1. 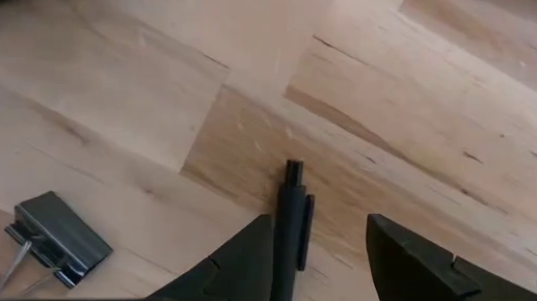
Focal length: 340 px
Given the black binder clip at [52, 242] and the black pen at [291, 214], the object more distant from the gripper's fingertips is the black binder clip.
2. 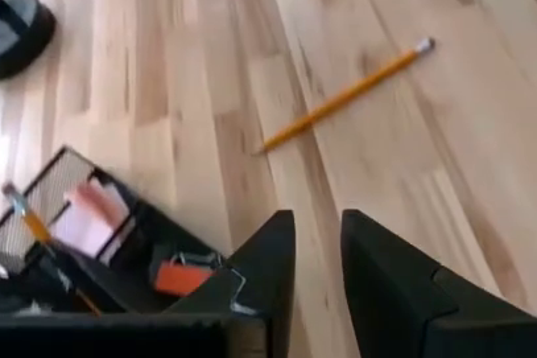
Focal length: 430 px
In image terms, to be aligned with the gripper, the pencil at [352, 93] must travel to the left.
